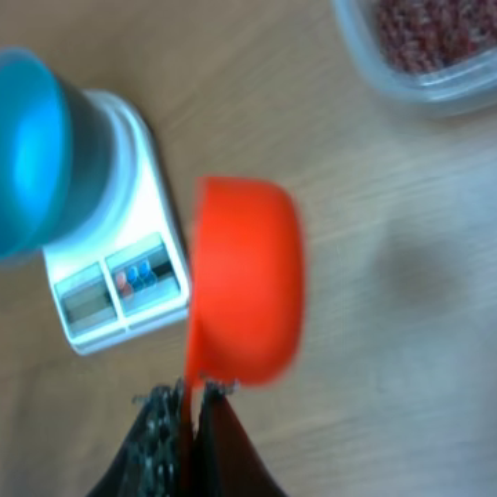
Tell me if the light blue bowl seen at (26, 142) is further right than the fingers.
No.
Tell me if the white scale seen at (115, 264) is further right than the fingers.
No.
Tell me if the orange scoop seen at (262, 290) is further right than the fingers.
Yes.
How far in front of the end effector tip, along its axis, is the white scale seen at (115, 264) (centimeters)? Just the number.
27.3
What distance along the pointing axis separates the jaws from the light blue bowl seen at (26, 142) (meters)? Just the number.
0.354
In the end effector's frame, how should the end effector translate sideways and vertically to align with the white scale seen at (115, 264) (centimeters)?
left by 7.4, down by 10.3
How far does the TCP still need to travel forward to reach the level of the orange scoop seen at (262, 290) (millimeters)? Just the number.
14
